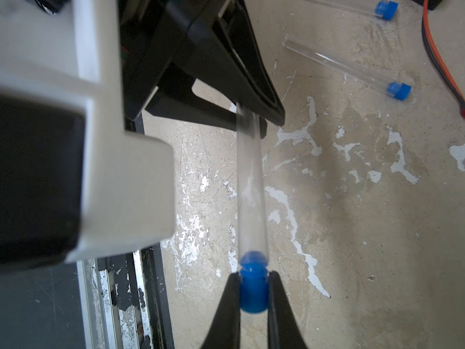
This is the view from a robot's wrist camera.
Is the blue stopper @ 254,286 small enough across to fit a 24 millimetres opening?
Yes

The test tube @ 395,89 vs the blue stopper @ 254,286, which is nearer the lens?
The blue stopper

